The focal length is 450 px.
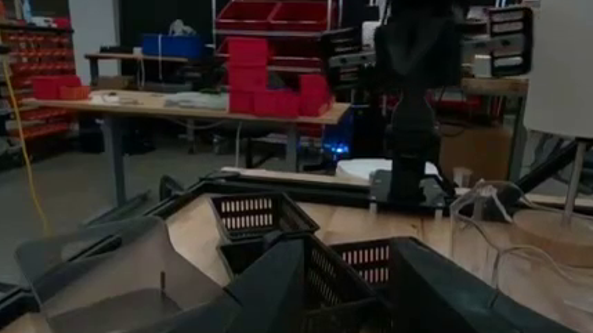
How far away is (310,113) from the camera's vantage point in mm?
2449

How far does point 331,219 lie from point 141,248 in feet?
1.039

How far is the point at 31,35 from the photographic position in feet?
13.983

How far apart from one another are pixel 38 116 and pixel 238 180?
411.3 centimetres

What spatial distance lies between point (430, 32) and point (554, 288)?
35.3cm

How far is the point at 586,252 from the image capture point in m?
0.564

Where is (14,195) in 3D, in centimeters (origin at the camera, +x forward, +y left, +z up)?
(331.9, 205.8, -21.5)

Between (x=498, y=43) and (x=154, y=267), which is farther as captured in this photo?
(x=154, y=267)

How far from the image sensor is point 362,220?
0.710m

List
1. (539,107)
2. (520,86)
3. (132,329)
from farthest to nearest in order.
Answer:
(520,86) > (539,107) > (132,329)

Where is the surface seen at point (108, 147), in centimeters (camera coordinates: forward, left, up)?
(314.9, 129.9, 13.1)

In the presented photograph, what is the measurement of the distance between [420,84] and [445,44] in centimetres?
3.9

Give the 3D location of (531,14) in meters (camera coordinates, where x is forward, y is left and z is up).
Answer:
(0.364, -0.194, 0.125)

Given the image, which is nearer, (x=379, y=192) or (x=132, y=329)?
(x=132, y=329)

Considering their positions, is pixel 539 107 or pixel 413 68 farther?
pixel 539 107

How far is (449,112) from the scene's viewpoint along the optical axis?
8.722ft

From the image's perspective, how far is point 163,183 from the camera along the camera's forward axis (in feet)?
2.653

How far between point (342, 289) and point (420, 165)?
0.382m

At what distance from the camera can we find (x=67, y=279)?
1.437 ft

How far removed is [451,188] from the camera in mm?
809

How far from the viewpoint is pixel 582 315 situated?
45.4 cm

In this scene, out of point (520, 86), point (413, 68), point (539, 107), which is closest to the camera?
point (413, 68)

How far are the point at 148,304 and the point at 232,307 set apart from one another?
1.422ft
